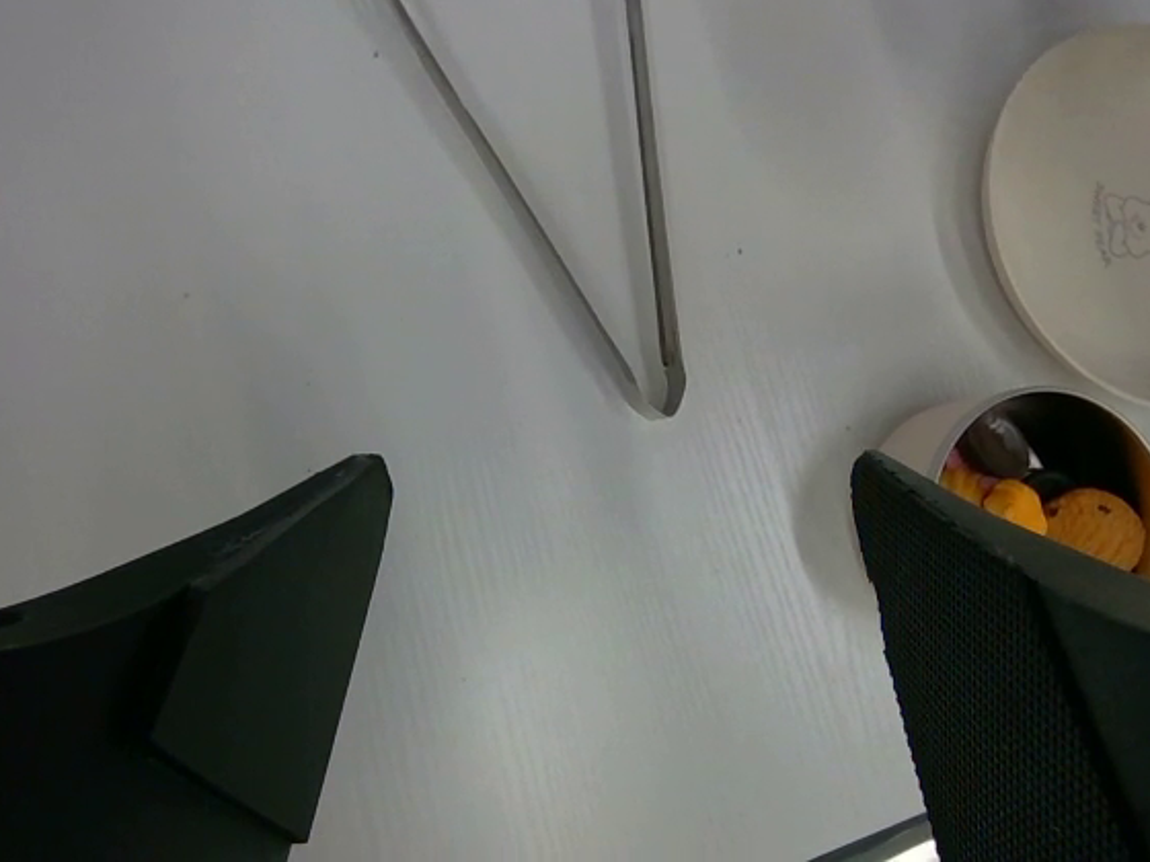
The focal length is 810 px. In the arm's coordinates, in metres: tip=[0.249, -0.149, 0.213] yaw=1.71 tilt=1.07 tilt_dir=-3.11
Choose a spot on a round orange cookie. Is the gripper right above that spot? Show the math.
Round orange cookie: at (1093, 522)
Where the gripper would land: (526, 500)
Error right in the picture: about 0.240 m
Error up in the picture: about -0.009 m
Picture right, in the arm's axes = (cos(yaw), sin(yaw)) = (cos(1.71), sin(1.71)) = (-0.139, 0.990)
Picture up, in the arm's axes = (-sin(yaw), cos(yaw)) = (-0.990, -0.139)
Move = error right * picture right + error up * picture up = 0.240 * (-0.139, 0.990) + (-0.009) * (-0.990, -0.139) = (-0.024, 0.239) m
Target = tip + move = (0.249, -0.149) + (-0.024, 0.239) = (0.225, 0.090) m
Distance to move = sqrt((-0.024)^2 + 0.239^2) = 0.240 m
Lined up (within 0.02 m)? 0.240 >= 0.02, so no
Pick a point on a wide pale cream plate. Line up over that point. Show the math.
Wide pale cream plate: at (1120, 163)
Where the gripper would land: (526, 500)
Error right in the picture: about 0.306 m
Error up in the picture: about 0.176 m
Picture right, in the arm's axes = (cos(yaw), sin(yaw)) = (cos(1.71), sin(1.71)) = (-0.139, 0.990)
Picture up, in the arm's axes = (-sin(yaw), cos(yaw)) = (-0.990, -0.139)
Move = error right * picture right + error up * picture up = 0.306 * (-0.139, 0.990) + 0.176 * (-0.990, -0.139) = (-0.217, 0.278) m
Target = tip + move = (0.249, -0.149) + (-0.217, 0.278) = (0.032, 0.129) m
Distance to move = sqrt((-0.217)^2 + 0.278^2) = 0.353 m
Lined up to begin with (within 0.02 m)? 0.353 >= 0.02, so no
